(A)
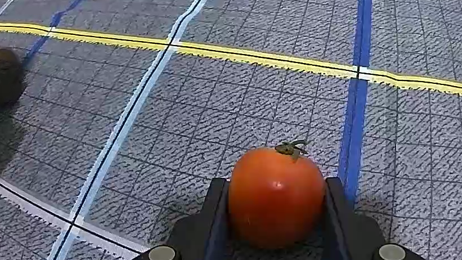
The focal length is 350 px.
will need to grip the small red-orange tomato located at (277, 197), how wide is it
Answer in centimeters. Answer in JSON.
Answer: {"estimate_cm": 3.1}
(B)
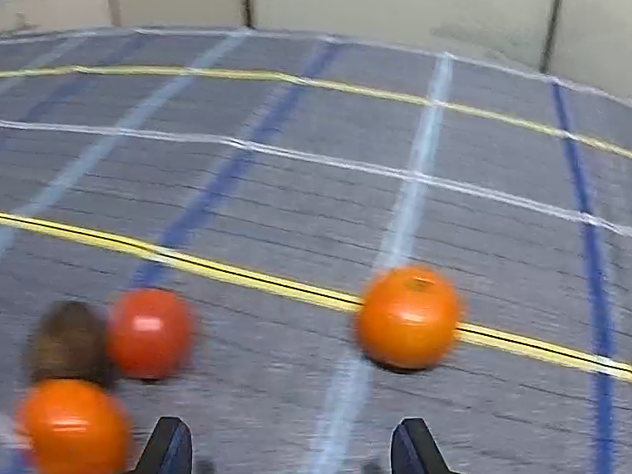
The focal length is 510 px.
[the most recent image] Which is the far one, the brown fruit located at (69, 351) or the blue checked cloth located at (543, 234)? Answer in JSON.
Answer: {"estimate": "blue checked cloth"}
